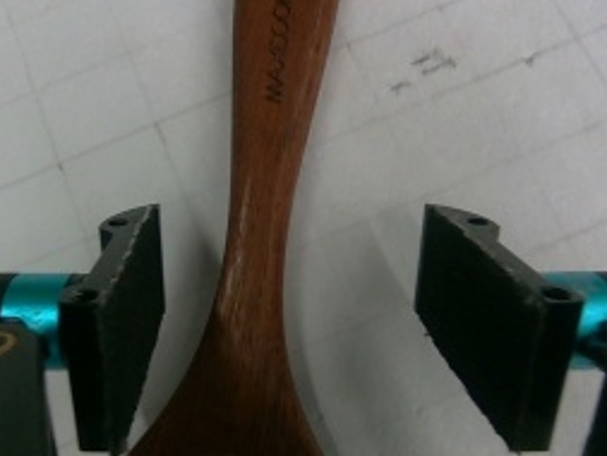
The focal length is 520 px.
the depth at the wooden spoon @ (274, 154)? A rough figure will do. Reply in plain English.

It's about 103 millimetres away.

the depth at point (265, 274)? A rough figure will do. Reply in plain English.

It's about 99 millimetres away.

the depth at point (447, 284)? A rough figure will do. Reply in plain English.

It's about 85 millimetres away.

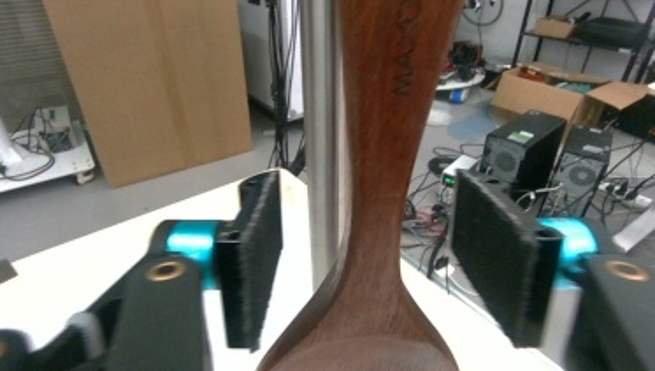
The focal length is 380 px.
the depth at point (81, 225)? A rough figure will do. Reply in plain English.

It's about 1552 millimetres away.

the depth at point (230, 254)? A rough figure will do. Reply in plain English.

It's about 77 millimetres away.

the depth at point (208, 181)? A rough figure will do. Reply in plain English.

It's about 1839 millimetres away.

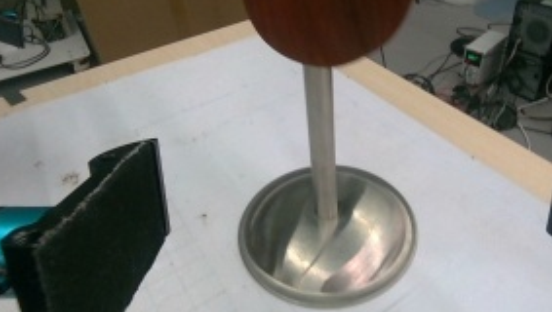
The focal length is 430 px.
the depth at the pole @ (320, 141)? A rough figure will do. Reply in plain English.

It's about 289 millimetres away.

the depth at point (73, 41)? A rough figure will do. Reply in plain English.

It's about 2048 millimetres away.

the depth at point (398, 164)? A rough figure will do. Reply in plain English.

It's about 405 millimetres away.

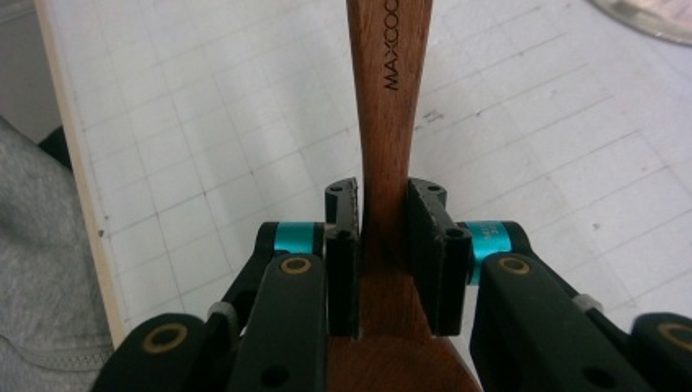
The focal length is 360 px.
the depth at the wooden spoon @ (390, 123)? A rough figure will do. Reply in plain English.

It's about 90 millimetres away.

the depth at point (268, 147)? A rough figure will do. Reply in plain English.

It's about 167 millimetres away.

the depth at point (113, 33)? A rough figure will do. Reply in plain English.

It's about 193 millimetres away.

